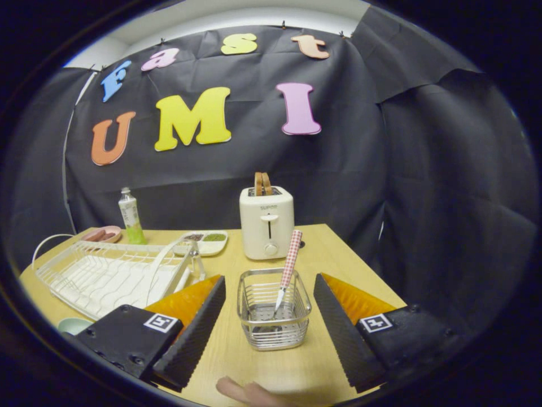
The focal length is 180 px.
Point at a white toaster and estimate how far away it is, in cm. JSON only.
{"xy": [266, 210], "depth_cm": 37.7}
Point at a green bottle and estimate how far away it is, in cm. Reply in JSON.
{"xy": [128, 202], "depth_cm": 42.4}
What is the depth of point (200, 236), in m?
0.572
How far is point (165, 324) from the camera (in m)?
0.060
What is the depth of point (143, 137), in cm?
59.8
